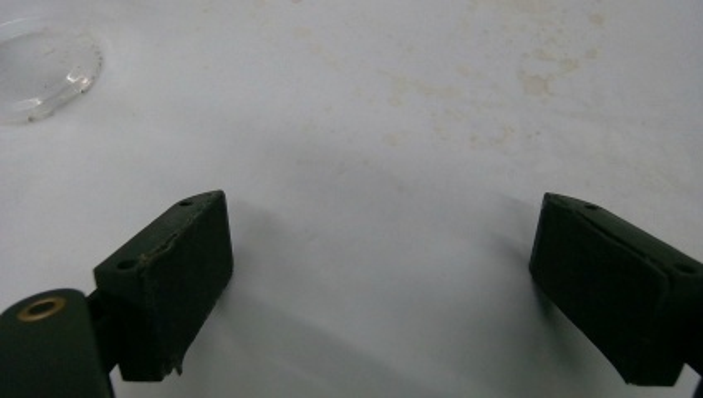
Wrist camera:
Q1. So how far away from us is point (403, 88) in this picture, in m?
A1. Around 0.129 meters

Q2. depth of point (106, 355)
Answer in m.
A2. Around 0.058 meters

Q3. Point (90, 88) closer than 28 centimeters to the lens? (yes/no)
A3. Yes

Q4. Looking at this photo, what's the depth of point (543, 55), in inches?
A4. Around 5.4 inches

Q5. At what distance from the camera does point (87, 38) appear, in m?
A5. Around 0.138 meters

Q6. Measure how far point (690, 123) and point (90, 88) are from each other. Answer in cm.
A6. Around 21.1 centimeters

